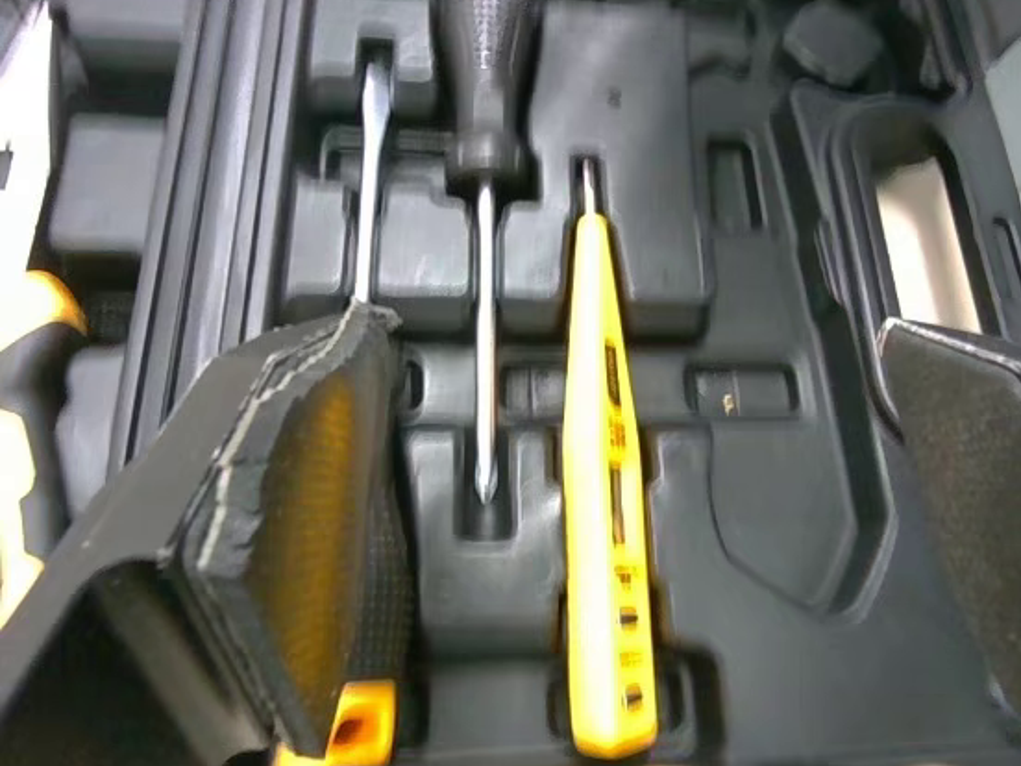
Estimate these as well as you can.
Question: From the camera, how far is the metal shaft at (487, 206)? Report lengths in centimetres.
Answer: ~16.9cm

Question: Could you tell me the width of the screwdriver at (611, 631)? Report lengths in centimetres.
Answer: ~1.7cm

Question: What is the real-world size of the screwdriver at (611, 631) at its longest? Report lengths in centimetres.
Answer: ~13.3cm

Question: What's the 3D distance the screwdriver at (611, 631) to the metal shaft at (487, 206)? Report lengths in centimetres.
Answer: ~9.9cm

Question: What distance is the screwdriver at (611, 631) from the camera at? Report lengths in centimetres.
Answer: ~13.3cm

